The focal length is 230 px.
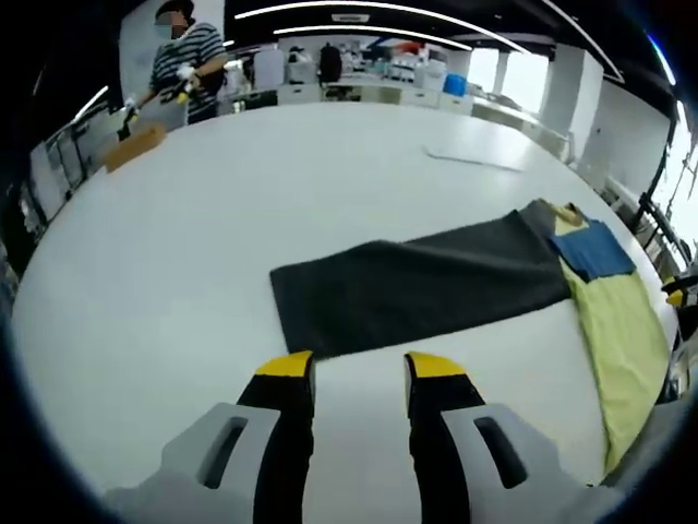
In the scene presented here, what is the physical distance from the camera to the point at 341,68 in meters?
1.666

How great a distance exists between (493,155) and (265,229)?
21.36 inches

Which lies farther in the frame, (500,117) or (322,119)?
(500,117)

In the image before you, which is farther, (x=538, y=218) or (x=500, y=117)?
(x=500, y=117)

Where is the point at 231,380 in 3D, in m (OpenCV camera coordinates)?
(-0.090, 0.088, 0.129)

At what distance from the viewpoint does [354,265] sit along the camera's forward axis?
0.668 ft

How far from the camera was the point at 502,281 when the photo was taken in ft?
0.646

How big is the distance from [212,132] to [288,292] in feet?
2.497

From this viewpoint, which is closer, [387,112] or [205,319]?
[205,319]

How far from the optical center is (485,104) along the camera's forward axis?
2030 millimetres

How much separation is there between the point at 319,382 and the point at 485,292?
0.161 m

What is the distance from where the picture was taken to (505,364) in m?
0.141

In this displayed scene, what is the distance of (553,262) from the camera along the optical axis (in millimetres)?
213

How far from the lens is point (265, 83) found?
159.6 cm

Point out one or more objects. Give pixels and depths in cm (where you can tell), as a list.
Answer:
- long dark grey sleeve (420,284): 19.4 cm
- white table (218,218): 25.3 cm
- brown board (133,144)
- thin pale sheet (476,158): 42.7 cm

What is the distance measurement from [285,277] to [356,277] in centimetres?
6.2

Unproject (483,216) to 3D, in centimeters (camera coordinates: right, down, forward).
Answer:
(16.7, -5.4, 27.3)

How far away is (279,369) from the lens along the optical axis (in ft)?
0.289
